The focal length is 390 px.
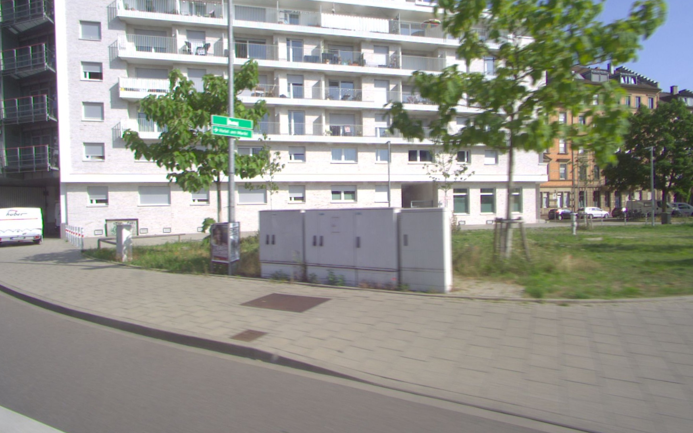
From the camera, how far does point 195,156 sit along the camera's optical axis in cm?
1126

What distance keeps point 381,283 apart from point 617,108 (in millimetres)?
4664

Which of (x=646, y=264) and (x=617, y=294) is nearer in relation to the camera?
(x=617, y=294)

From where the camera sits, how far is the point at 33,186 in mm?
34267

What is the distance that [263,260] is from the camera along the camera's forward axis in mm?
8327

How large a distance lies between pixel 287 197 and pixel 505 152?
23655 mm

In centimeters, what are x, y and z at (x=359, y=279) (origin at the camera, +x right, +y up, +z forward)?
(24, -112, 723)

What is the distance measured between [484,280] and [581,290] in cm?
162

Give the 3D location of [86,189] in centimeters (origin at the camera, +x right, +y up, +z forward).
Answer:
(-1888, 192, 2762)

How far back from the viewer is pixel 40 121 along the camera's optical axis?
92.1 ft

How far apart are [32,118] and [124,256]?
23.4 m

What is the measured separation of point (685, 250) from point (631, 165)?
112ft

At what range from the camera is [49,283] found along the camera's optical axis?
337 inches

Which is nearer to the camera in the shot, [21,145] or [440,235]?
[440,235]

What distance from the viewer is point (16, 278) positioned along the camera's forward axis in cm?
940

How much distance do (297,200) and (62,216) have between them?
788 inches

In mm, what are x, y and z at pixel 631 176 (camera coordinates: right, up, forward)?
(28732, 3908, 40434)

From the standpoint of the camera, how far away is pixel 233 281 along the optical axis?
26.3ft

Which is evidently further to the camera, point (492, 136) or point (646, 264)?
point (646, 264)

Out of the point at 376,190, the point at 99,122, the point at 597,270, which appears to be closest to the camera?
the point at 597,270

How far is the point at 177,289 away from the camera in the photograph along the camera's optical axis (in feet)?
24.2

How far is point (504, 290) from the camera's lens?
6562mm

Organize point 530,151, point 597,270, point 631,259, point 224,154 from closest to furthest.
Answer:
point 530,151, point 597,270, point 631,259, point 224,154
